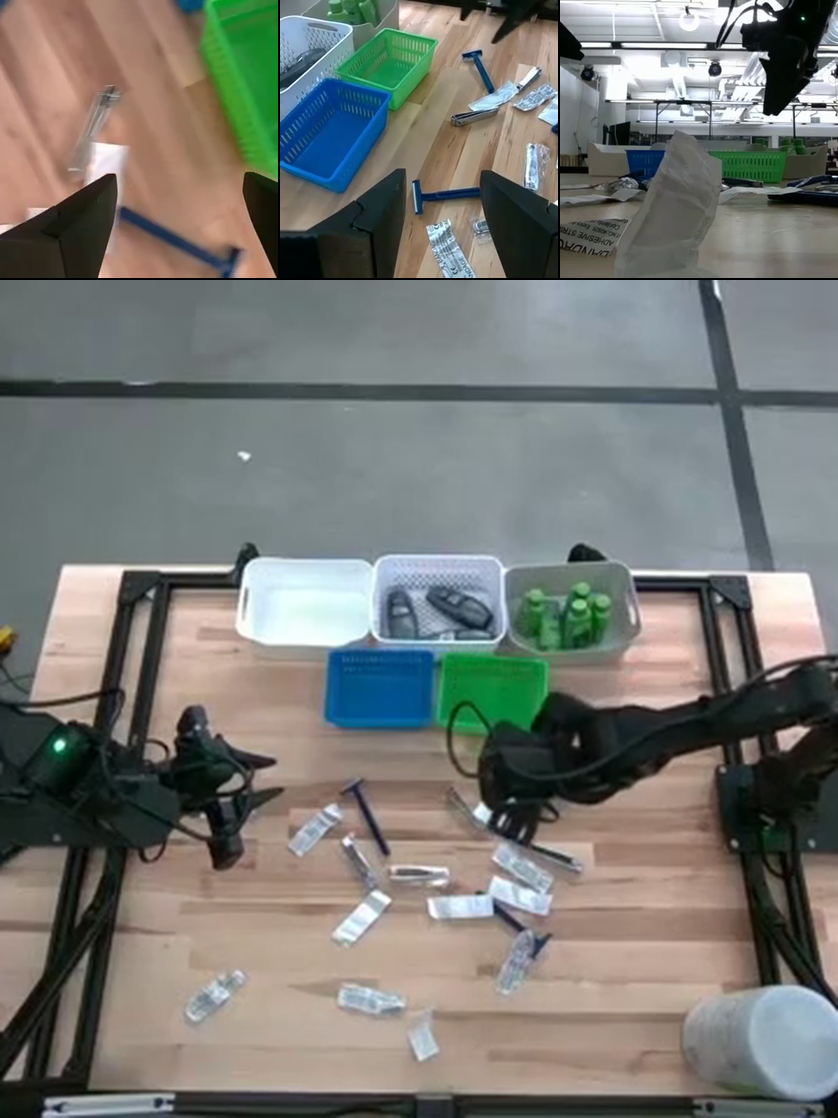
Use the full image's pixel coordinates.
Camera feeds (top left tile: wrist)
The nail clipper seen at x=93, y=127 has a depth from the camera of 0.21 meters.
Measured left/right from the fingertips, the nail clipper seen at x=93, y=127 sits 0.07 meters left.
